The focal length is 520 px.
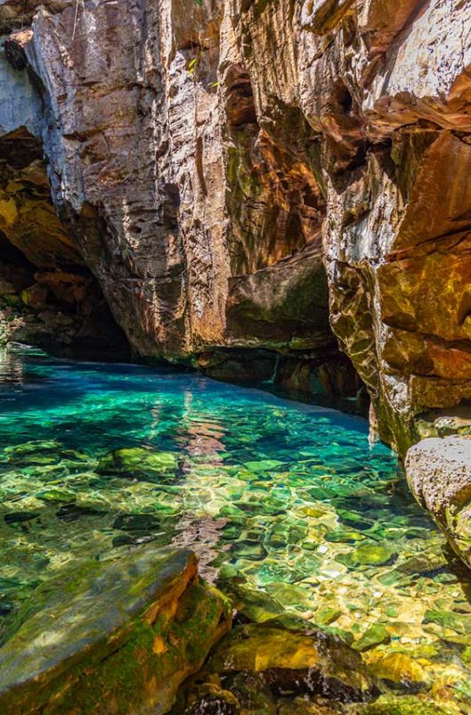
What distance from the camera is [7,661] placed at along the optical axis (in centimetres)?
214

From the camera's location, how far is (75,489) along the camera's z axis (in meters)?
4.66

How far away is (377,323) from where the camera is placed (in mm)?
4720

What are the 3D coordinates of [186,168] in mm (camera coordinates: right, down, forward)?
(-1005, -3867, 10530)

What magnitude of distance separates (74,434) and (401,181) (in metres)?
4.91

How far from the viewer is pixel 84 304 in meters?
20.0

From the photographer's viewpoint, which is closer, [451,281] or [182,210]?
[451,281]

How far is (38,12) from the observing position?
40.0 ft

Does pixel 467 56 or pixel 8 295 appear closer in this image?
pixel 467 56

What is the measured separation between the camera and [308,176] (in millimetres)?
8111

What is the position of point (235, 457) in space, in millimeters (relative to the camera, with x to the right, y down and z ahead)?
(-1, 1059, 5654)

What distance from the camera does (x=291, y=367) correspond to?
10.5m

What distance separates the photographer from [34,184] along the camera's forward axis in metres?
16.3

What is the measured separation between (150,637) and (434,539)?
2.18 meters

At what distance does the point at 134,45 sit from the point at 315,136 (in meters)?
8.37

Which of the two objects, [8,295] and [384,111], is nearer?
[384,111]

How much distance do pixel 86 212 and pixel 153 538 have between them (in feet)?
36.9

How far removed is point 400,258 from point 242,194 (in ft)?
18.2

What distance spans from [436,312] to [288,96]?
3.31 metres

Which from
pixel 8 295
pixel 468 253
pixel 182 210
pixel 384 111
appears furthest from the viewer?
pixel 8 295

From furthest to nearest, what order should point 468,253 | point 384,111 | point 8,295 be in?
1. point 8,295
2. point 468,253
3. point 384,111

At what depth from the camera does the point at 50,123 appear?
13188 millimetres

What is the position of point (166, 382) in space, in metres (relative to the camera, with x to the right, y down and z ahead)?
(-1.48, 0.51, 11.31)
